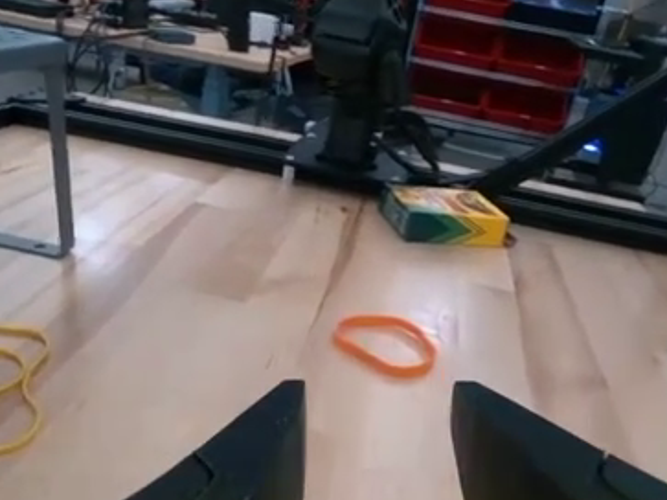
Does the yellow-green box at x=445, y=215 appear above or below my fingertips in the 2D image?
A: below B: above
B
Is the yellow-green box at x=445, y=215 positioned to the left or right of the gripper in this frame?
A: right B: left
A
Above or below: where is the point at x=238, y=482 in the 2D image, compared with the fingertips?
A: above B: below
B
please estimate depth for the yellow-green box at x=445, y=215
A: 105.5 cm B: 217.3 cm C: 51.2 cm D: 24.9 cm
C
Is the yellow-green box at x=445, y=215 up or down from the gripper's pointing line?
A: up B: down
B
